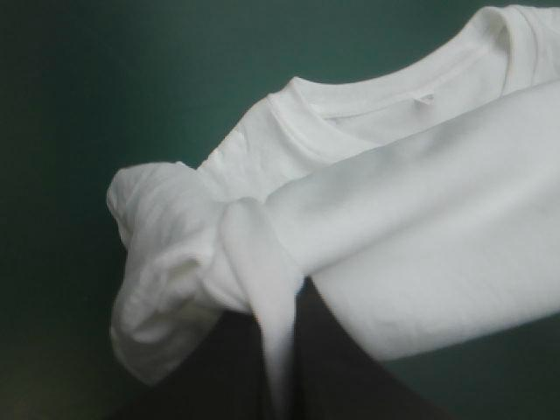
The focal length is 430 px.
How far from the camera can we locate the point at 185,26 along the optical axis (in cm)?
31.3

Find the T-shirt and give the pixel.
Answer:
(411, 246)

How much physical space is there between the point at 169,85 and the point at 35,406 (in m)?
0.21

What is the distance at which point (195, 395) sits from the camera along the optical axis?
6.4 cm

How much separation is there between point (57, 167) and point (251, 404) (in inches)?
10.34

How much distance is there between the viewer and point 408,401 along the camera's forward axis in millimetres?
63

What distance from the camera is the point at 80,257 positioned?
0.27 meters

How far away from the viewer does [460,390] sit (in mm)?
258

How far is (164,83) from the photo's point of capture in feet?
0.99

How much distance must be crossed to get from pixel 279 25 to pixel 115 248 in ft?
0.63

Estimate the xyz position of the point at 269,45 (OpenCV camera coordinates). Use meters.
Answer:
(-0.005, -0.104, 0.314)

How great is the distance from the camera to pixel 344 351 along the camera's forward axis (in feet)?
0.26

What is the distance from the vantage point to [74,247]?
26.9 cm

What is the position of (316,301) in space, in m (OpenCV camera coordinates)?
(0.009, 0.025, 0.097)

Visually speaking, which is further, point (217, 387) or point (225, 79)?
point (225, 79)

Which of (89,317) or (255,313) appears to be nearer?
(255,313)

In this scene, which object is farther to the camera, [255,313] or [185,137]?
[185,137]

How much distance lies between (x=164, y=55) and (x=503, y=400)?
0.31 metres
